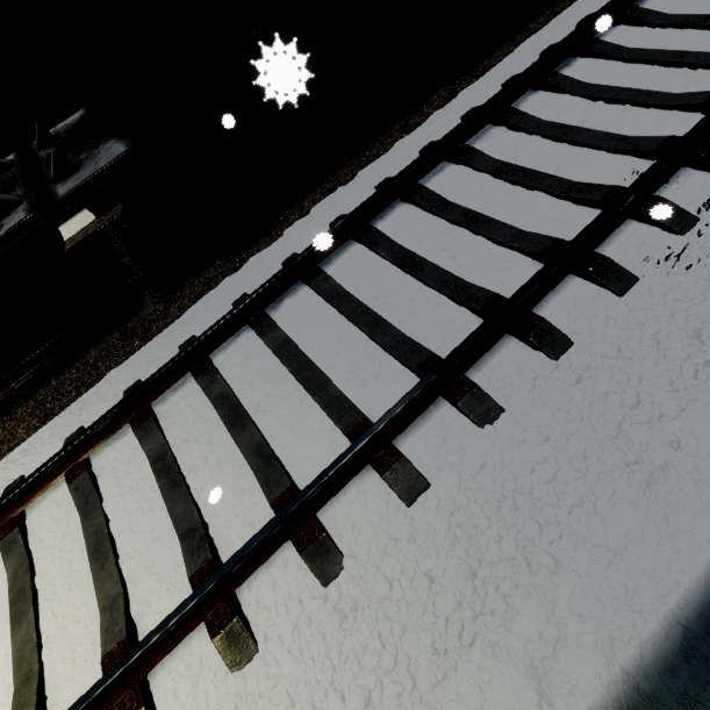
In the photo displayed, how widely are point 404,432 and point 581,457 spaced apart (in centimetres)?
118

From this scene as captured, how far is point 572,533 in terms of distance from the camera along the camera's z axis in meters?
2.30

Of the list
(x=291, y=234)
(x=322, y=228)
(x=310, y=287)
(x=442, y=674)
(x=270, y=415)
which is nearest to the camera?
(x=442, y=674)

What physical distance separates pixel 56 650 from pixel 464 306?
4252mm

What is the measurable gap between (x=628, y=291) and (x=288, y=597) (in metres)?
3.36

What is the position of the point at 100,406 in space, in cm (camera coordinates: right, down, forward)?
(-289, 58, 419)

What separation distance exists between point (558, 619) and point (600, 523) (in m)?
0.61

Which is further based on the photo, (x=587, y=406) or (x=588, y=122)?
(x=588, y=122)

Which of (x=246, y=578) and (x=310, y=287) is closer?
(x=246, y=578)

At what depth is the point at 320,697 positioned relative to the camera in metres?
2.18

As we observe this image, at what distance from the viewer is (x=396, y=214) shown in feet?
14.1

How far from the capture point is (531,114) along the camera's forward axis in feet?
14.7

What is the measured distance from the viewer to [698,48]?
13.9ft

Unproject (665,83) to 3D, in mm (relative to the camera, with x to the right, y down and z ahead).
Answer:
(3340, -2931, 4068)

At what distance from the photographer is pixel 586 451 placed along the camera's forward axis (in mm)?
2479

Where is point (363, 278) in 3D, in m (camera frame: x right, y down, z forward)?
(0.08, -0.80, 3.90)

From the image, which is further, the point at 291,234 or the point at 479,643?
the point at 291,234

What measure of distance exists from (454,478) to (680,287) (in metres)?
2.25

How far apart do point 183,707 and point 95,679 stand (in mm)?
790

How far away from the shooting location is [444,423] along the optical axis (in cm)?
280

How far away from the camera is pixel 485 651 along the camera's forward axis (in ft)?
7.02

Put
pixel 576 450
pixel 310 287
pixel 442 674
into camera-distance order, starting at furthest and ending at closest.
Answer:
1. pixel 310 287
2. pixel 576 450
3. pixel 442 674

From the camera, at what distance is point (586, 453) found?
2476 millimetres
